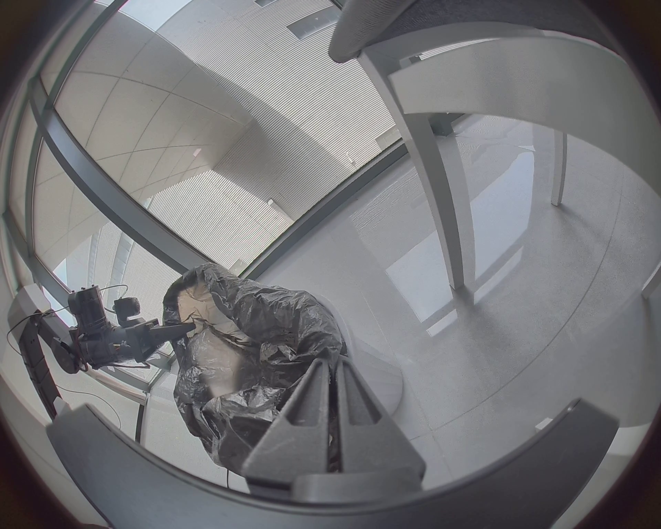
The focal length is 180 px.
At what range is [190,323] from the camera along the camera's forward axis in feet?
0.646

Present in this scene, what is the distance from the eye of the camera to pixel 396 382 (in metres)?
0.292
